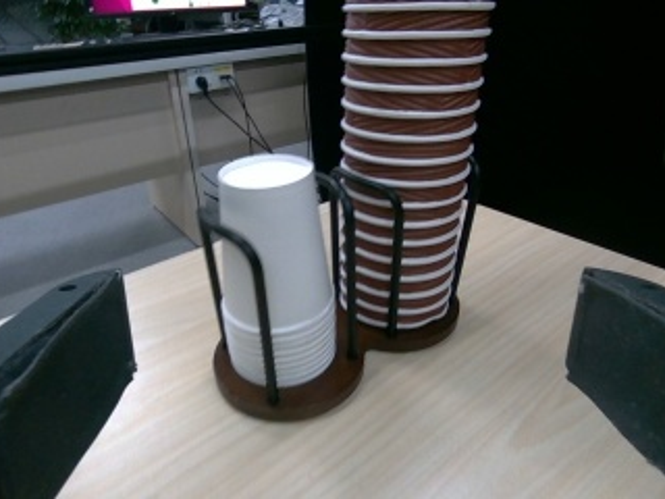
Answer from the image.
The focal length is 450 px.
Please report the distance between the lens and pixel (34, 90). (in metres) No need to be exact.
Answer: about 1.22 m
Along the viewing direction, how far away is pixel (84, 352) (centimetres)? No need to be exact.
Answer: about 7 cm
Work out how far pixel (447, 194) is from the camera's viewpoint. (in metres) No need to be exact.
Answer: about 0.29 m
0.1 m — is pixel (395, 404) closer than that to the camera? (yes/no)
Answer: no
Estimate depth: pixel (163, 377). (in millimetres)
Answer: about 316 mm
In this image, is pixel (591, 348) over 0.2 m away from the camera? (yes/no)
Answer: no
